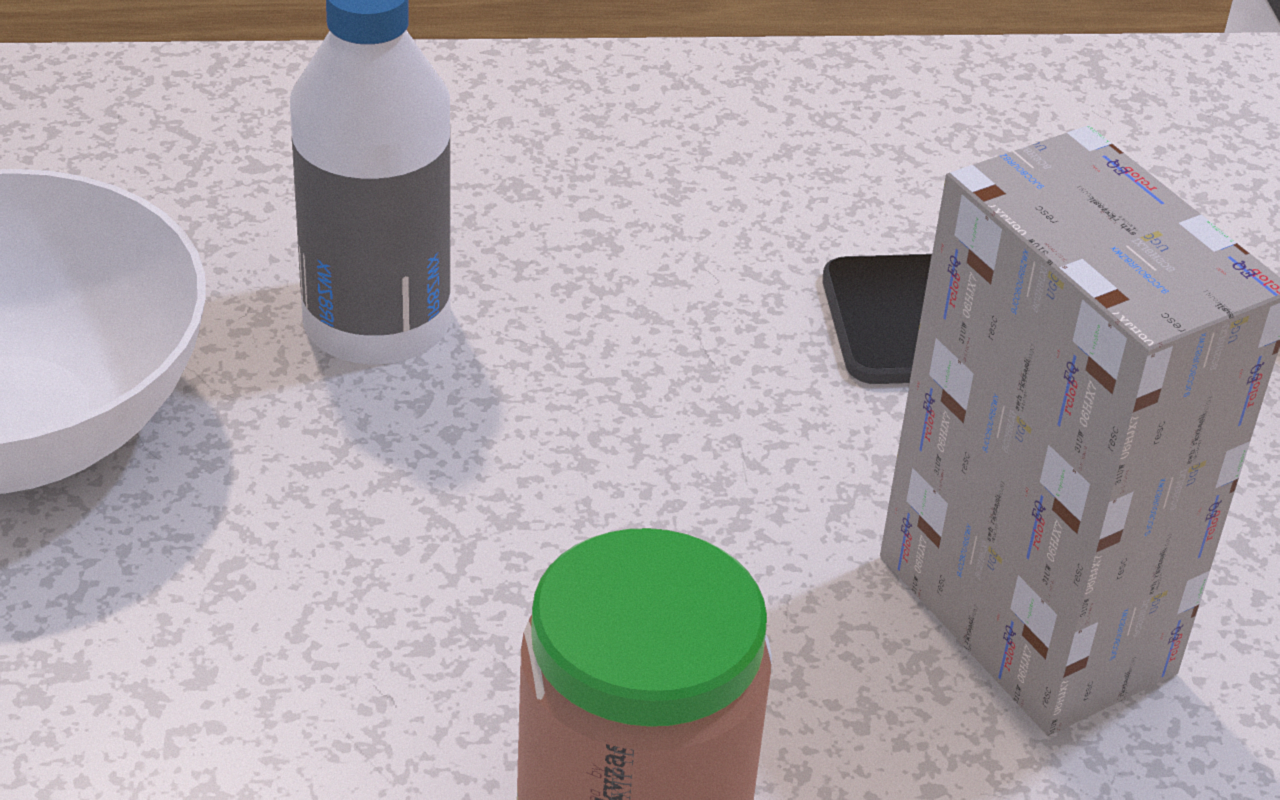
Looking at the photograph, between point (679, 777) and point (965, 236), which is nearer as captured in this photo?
point (679, 777)

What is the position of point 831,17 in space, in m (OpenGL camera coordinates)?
(0.116, 0.232, -1.394)

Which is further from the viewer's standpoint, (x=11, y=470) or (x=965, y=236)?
(x=11, y=470)

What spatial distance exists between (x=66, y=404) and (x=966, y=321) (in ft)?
1.161

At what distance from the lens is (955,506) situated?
792 millimetres

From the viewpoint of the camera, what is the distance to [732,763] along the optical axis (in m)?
0.672

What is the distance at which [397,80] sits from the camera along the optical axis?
0.843 meters

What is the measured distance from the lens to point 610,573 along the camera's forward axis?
0.675 metres

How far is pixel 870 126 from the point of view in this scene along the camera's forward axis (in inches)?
41.66

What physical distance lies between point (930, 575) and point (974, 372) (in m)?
0.098

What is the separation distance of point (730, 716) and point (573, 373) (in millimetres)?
282

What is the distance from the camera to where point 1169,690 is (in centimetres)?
80.7

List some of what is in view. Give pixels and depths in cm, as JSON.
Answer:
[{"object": "jar", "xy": [643, 673], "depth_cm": 64.6}, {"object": "box", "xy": [1075, 421], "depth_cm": 71.5}]

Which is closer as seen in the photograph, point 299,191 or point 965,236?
point 965,236

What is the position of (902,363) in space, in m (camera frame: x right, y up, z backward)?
(0.105, 0.015, -0.920)

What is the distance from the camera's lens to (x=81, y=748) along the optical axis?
0.762 metres

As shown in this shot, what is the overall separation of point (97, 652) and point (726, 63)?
44.9 centimetres

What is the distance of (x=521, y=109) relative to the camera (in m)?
1.053
